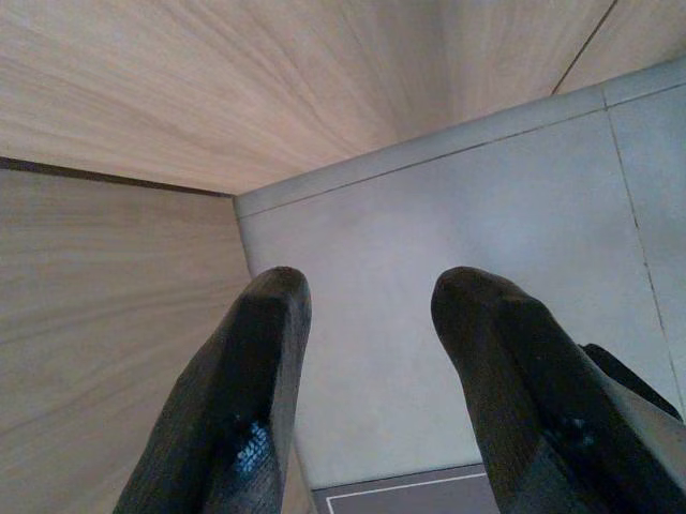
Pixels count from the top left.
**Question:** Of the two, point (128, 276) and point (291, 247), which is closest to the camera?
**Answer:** point (128, 276)

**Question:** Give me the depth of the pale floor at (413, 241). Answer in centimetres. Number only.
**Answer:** 67.5

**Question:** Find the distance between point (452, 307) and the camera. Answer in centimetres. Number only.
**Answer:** 9.2

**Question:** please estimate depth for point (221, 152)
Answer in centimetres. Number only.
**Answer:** 46.7

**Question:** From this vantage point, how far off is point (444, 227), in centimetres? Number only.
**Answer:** 66.2

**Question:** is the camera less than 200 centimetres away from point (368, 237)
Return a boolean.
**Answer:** True

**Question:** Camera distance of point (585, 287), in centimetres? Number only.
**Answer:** 62.6

